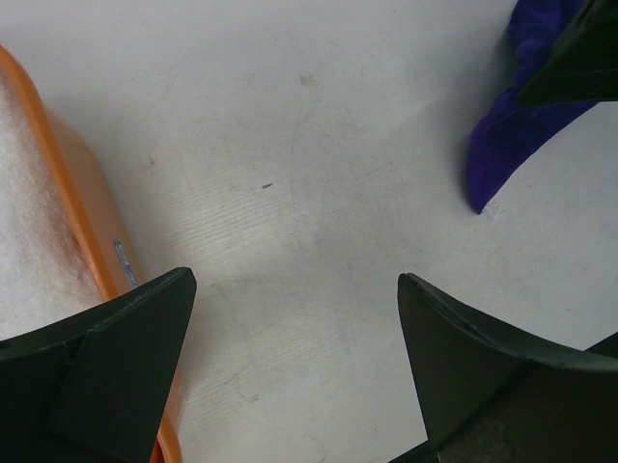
Please compare pixel <523, 359> and pixel <350, 325> and say which is nearer to the camera. Measured from the camera, the closer of pixel <523, 359> and pixel <350, 325> is pixel <523, 359>.
Quick one: depth of pixel <243, 345> in millimeters? The picture puts pixel <243, 345> at a depth of 411 millimeters.
Compute the depth of pixel <369, 421> in camera coordinates. [millimeters] Measured from the camera, pixel <369, 421> is 432 millimeters away.
In the actual world, pixel <349, 272> is how far from pixel <350, 325> in millimeters? Taking depth into account, pixel <349, 272> and pixel <350, 325> are 60 millimeters apart.
Can you tell if pixel <349, 272> is more than 1100 millimeters away from the camera? Answer yes or no. No
Relative to the camera, is pixel <20, 438> farther off than pixel <600, 249>? Answer yes or no. No
Calculate the distance from pixel <600, 249> to pixel <243, 345>. [millimeters] The straight-line distance between pixel <600, 249> and pixel <243, 345> is 468 millimeters.
Work out how far pixel <523, 359> is from pixel <20, 438>. [millimeters] From pixel <523, 359> to pixel <20, 438> it is 89 millimeters.
